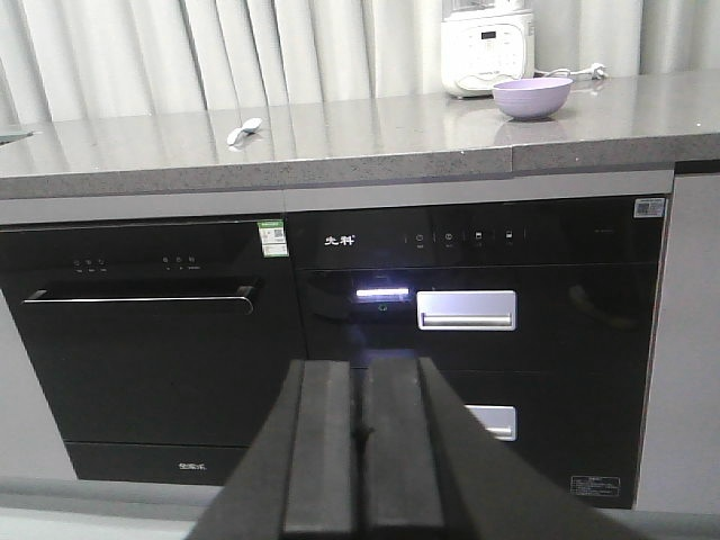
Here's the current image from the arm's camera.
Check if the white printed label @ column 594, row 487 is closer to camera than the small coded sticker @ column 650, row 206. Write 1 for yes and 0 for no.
0

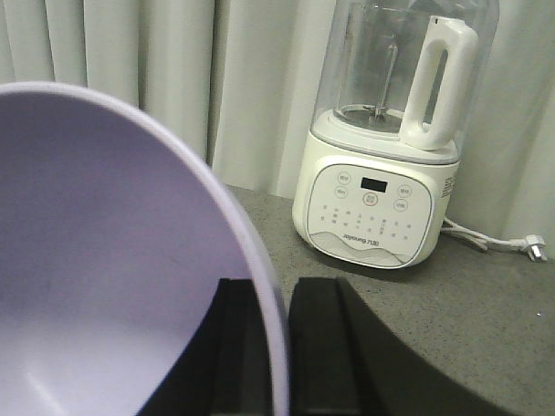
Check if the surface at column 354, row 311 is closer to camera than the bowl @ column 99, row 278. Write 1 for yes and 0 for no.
1

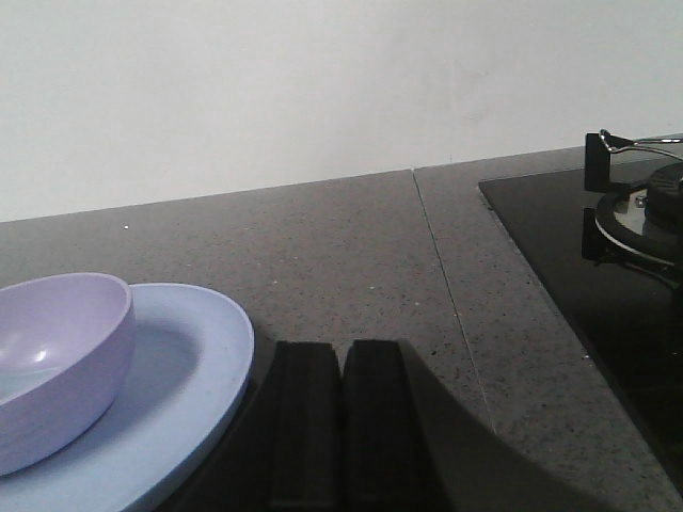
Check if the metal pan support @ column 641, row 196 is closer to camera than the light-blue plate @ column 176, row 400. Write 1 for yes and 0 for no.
0

